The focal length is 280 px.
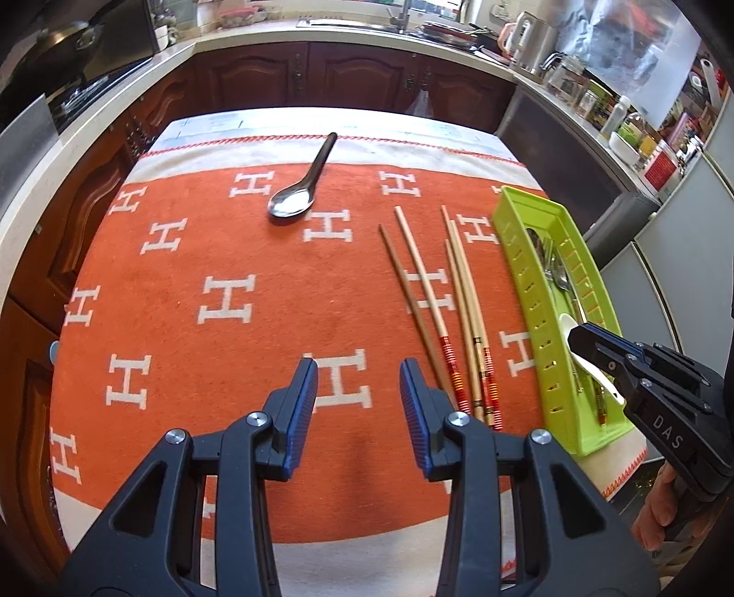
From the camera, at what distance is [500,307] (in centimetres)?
25.1

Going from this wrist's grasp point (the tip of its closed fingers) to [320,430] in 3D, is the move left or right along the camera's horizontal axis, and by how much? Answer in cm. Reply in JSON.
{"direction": "left", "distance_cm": 2.6}

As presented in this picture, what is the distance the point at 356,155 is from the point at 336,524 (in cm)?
38.8

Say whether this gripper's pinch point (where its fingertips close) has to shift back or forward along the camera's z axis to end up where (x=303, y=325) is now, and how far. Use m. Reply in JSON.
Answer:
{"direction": "forward", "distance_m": 0.083}

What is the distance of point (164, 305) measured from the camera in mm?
200

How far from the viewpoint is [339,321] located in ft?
0.721

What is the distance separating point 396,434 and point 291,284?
14.4 centimetres

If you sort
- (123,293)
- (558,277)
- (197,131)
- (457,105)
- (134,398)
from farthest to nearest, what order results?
(457,105)
(197,131)
(558,277)
(123,293)
(134,398)

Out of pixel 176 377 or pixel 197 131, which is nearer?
pixel 176 377

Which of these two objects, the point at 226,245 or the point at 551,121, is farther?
the point at 551,121

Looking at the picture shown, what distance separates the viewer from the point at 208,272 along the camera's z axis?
0.734 ft

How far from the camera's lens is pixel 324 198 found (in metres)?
0.289

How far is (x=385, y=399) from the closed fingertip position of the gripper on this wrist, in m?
0.079

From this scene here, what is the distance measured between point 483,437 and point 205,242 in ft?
0.870

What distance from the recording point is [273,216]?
0.266 meters

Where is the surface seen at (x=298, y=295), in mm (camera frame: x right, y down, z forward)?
(-49, 4, 226)

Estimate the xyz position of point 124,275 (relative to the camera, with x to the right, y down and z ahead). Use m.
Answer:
(-0.229, -0.014, 0.206)

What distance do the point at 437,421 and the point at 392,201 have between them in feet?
0.864

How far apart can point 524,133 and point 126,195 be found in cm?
109.0

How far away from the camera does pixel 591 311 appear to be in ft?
0.812

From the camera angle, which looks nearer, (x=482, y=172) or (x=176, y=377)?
(x=176, y=377)

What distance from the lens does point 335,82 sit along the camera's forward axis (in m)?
0.712

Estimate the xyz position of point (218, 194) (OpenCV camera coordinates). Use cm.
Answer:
(-15.6, -10.6, 27.3)

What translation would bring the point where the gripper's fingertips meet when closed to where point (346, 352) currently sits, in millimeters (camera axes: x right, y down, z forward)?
(-9, 12, 77)

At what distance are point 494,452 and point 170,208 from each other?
0.342m

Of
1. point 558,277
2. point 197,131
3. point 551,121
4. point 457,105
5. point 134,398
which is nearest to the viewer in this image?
point 134,398

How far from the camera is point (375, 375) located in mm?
201
